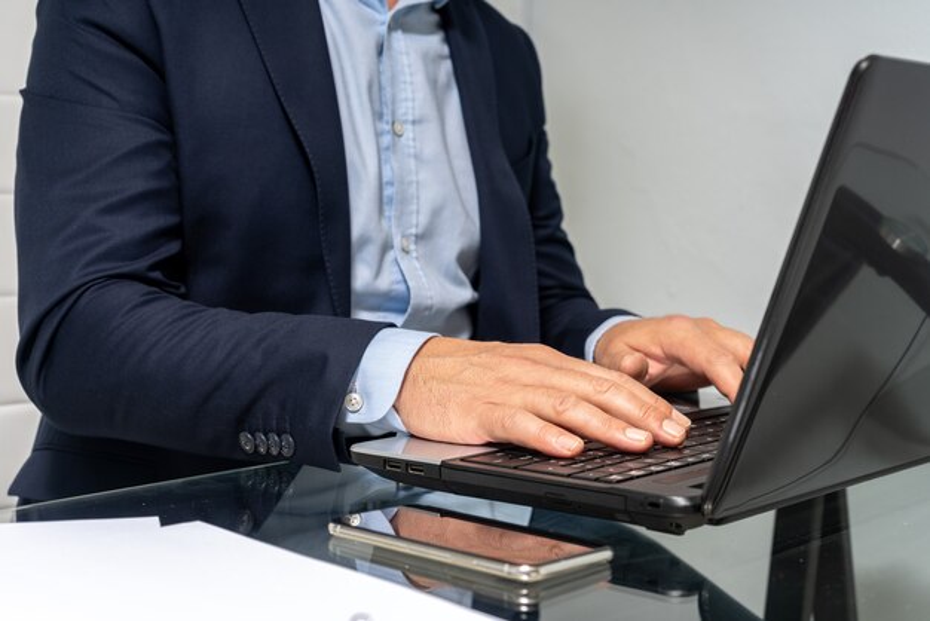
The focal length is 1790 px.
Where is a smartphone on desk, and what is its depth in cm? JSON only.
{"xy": [464, 545], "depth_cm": 85.1}
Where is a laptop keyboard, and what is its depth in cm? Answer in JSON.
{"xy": [614, 458], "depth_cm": 94.7}
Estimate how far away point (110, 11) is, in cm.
123.7
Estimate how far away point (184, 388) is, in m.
1.113
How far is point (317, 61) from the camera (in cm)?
131.7
